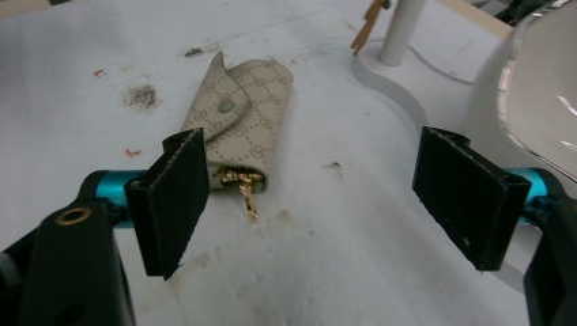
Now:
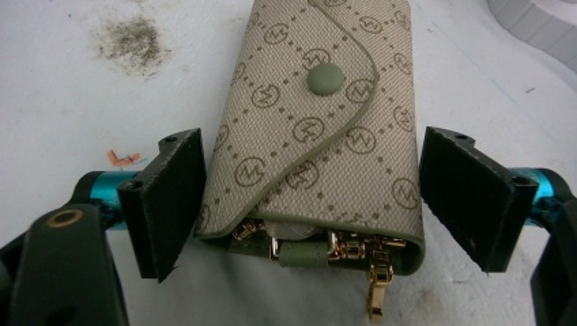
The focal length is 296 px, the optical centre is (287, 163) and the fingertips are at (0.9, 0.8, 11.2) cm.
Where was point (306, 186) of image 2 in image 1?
[212, 149]
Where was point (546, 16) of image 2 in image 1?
[374, 74]
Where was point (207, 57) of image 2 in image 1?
[182, 103]
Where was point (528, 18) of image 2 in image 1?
[369, 76]
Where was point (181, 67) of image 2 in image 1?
[167, 108]
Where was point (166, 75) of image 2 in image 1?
[158, 113]
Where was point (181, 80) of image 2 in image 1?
[167, 115]
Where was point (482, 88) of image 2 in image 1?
[338, 114]
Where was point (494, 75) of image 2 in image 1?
[347, 106]
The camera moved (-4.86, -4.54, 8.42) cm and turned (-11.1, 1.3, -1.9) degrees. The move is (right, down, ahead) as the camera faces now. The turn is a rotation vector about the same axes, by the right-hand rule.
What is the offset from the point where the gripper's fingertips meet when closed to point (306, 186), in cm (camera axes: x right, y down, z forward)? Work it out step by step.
Match in image 1: (212, 149)
Lens distortion: small
Without the rotation = (212, 149) rotated by (11.1, -1.3, 1.9) degrees = (204, 87)
Shift in x = 204 - 306 = -102 px
Pixels from centre = 204 - 287 = -83 px
Depth = (focal length × move right - pixels from centre × move ahead) / shift = (296 × (-4.86) - (-83) × 8.42) / (-102) = (-1438.56 - (-698.86)) / (-102) = -739.7 / (-102) = 7.3 cm
Right of the camera = (x - centre x) × depth / focal length = (306 - 287) × 7.3 / 296 = 0.5 cm
Down from the camera = (y - centre y) × depth / focal length = (186 - 163) × 7.3 / 296 = 0.6 cm
Offset = (right, down, depth) - fingertips = (0.5, 0.6, 7.3) - (0.9, 0.8, 11.2) = (-0.4, -0.2, -3.9) cm
Between the fingers? maybe
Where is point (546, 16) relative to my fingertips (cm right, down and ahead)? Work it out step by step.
Match in image 1: (374, 74)
Lens distortion: small
Without the rotation = (374, 74) rotated by (11.1, -1.3, 1.9) degrees = (378, 11)
Shift in x = 378 - 546 = -168 px
Pixels from centre = 378 - 287 = 91 px
Depth = (focal length × move right - pixels from centre × move ahead) / shift = (296 × (-4.86) - 91 × 8.42) / (-168) = (-1438.56 - 766.22) / (-168) = -2204.78 / (-168) = 13.1 cm
Right of the camera = (x - centre x) × depth / focal length = (546 - 287) × 13.1 / 296 = 11.5 cm
Down from the camera = (y - centre y) × depth / focal length = (16 - 163) × 13.1 / 296 = -6.5 cm
Offset = (right, down, depth) - fingertips = (11.5, -6.5, 13.1) - (0.9, 0.8, 11.2) = (10.6, -7.3, 1.9) cm
Between the fingers? no
